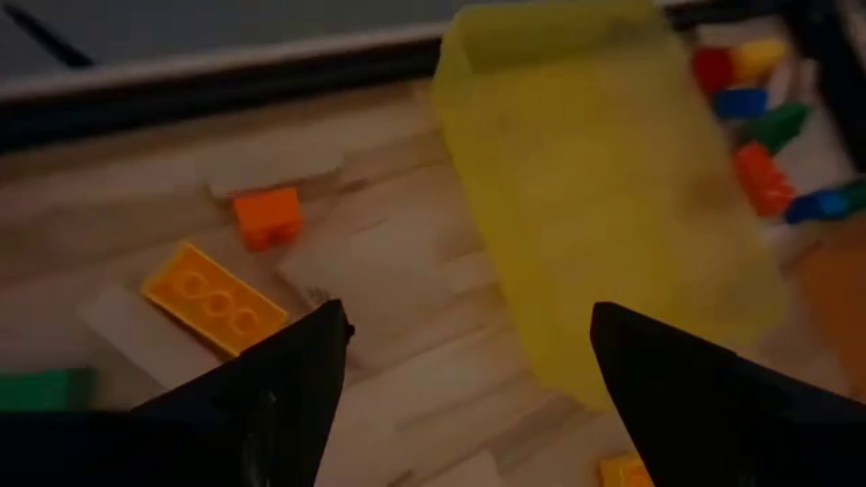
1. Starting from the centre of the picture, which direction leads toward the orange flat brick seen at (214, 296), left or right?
Left
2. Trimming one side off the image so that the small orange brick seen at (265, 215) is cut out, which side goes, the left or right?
Left
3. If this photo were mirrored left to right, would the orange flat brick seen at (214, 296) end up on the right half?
Yes
